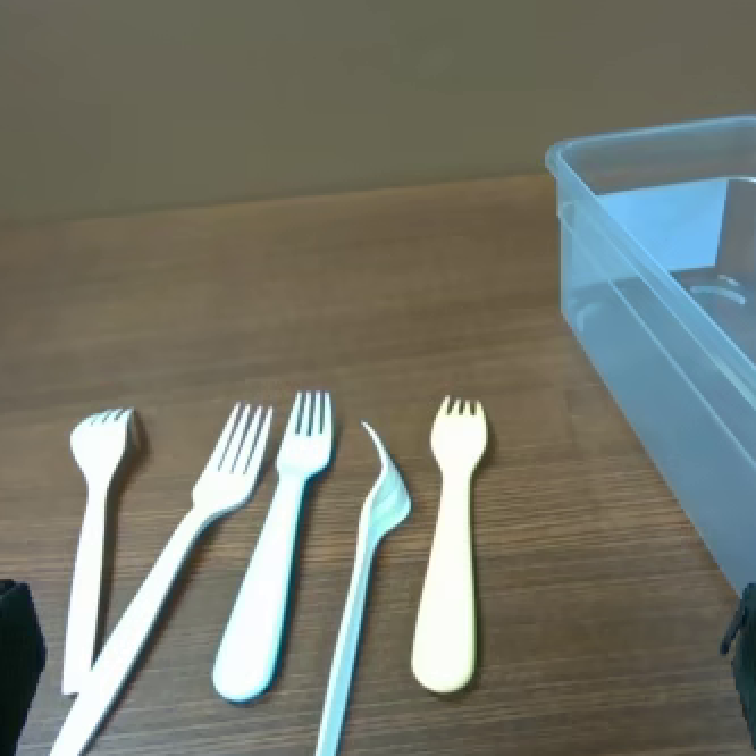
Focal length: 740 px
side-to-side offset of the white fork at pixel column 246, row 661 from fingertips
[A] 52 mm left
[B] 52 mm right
A

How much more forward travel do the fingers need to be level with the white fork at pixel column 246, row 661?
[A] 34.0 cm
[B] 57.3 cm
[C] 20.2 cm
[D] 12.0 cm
D

